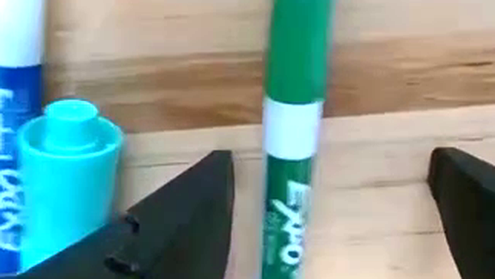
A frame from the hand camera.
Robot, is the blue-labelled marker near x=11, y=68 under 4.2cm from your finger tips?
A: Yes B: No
B
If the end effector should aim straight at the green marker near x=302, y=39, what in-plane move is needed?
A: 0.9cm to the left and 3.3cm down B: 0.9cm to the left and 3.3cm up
B
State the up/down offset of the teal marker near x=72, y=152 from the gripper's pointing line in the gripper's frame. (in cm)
1.5cm up.
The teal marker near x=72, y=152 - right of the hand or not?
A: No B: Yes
A
